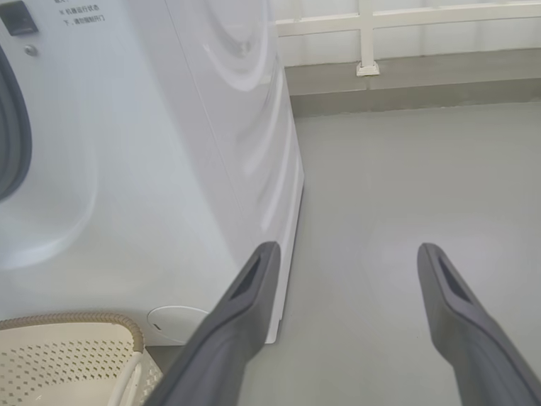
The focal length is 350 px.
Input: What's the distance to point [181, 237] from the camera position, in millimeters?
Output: 372 millimeters
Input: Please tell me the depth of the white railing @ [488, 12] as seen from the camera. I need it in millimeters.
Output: 893 millimeters
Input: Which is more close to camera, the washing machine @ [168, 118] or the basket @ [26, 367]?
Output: the washing machine
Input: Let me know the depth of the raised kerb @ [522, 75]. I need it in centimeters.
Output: 87.5 centimeters
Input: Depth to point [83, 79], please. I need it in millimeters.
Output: 280 millimeters
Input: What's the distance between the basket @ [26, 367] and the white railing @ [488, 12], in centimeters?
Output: 126.8 centimeters
